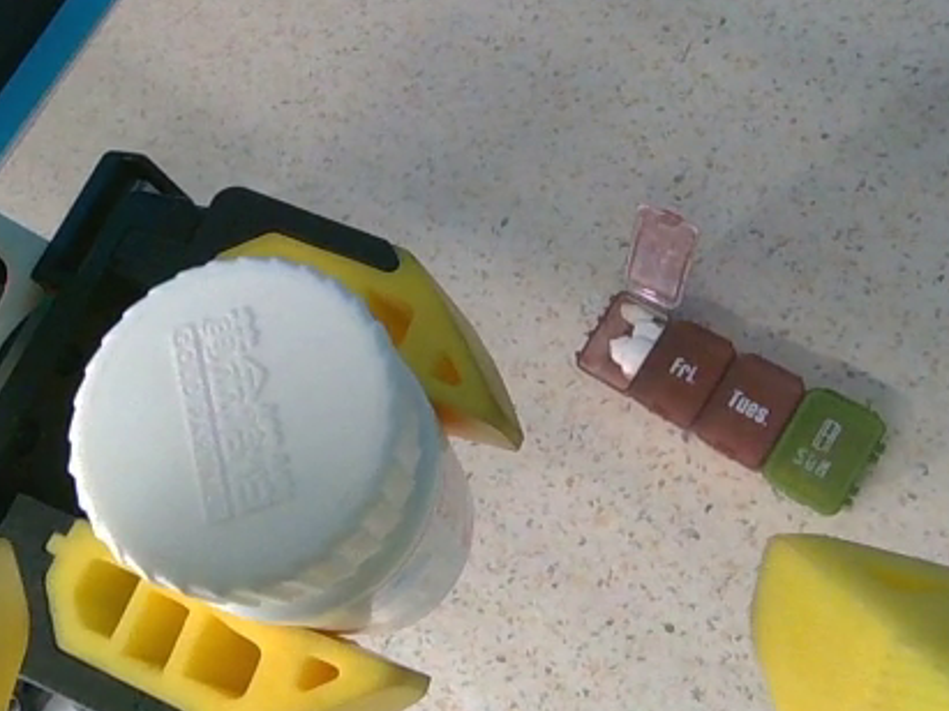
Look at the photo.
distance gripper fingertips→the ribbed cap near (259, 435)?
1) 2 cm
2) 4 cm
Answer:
1
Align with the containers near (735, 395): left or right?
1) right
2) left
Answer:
1
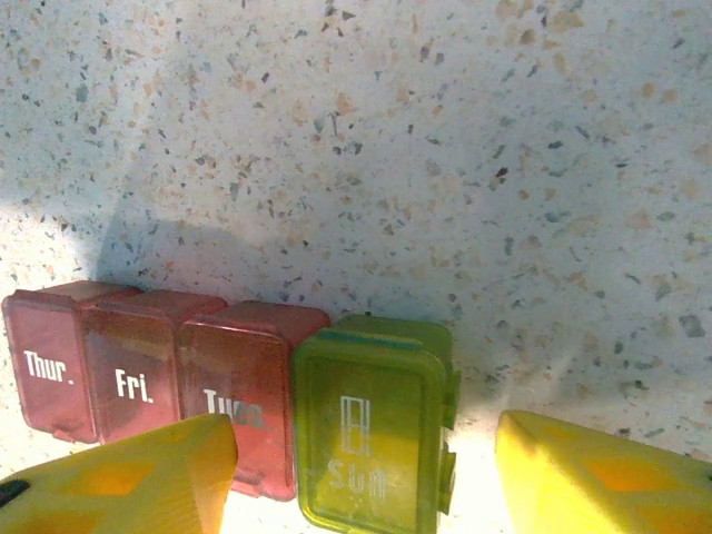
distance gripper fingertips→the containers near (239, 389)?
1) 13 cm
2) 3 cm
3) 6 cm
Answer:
2
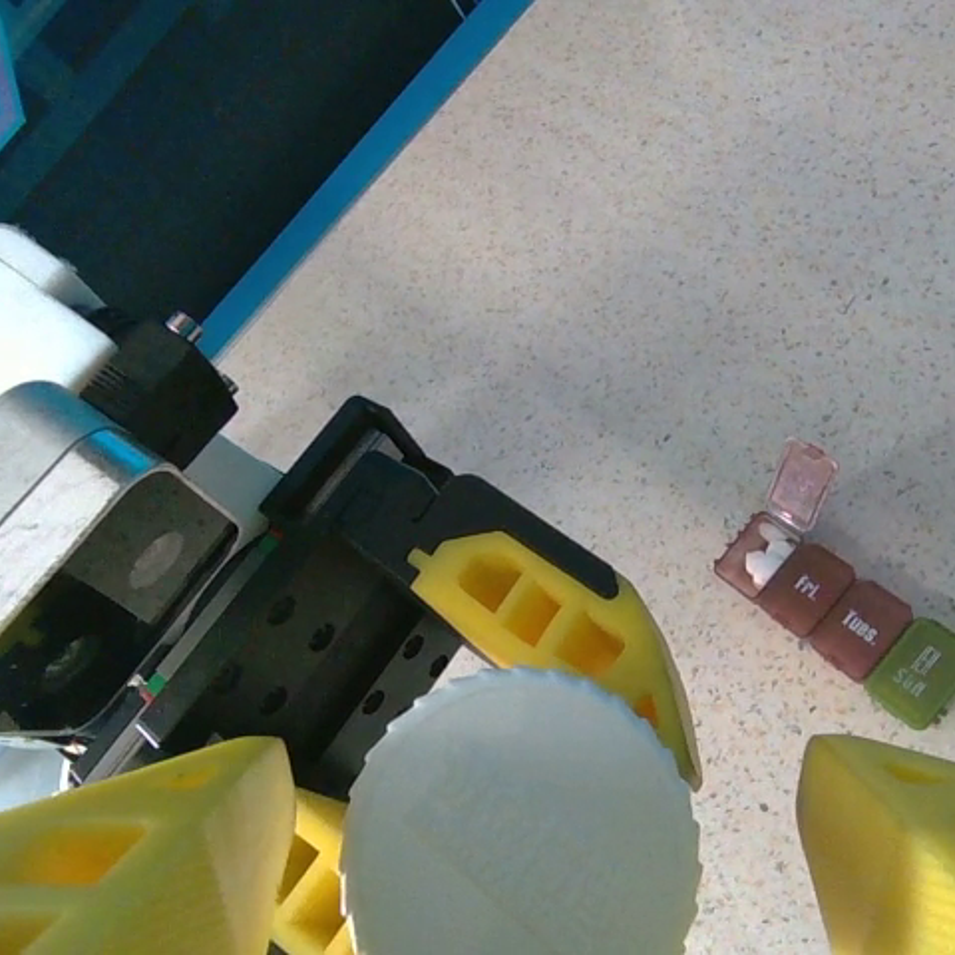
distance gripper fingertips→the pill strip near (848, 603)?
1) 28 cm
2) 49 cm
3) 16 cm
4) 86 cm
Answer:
1
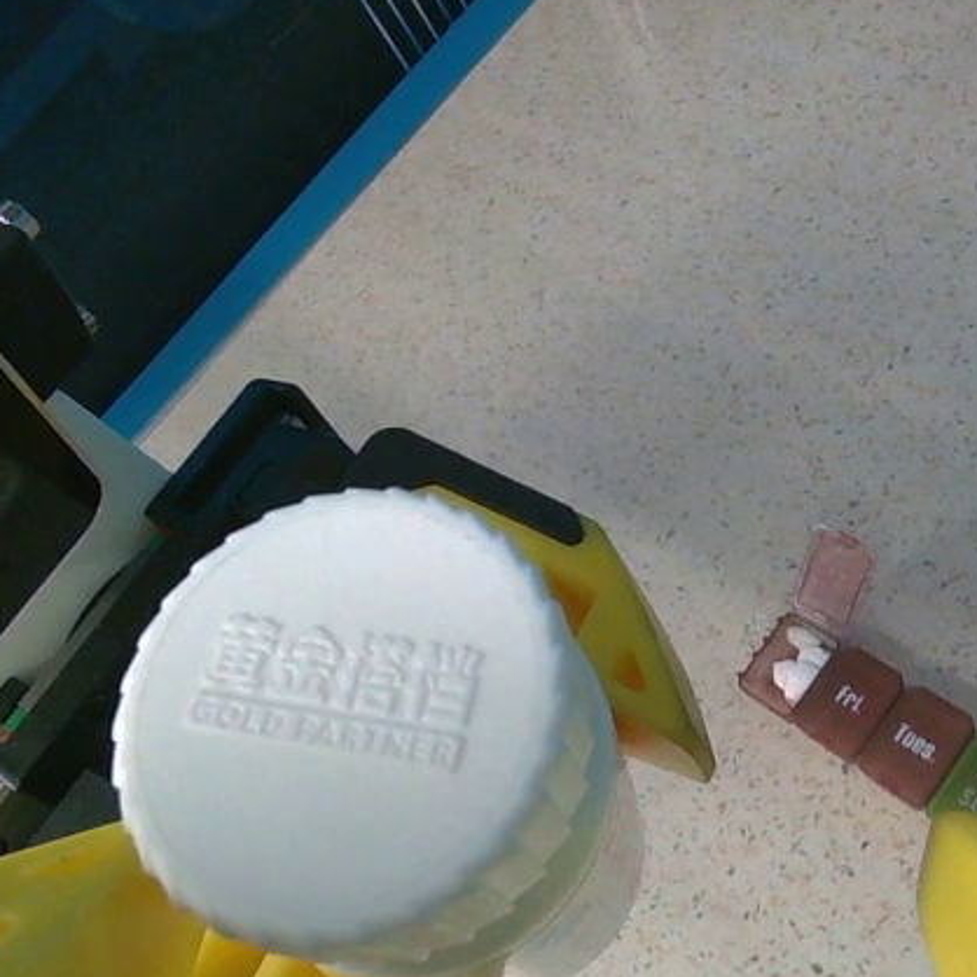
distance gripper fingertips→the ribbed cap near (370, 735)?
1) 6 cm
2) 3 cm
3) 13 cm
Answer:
2
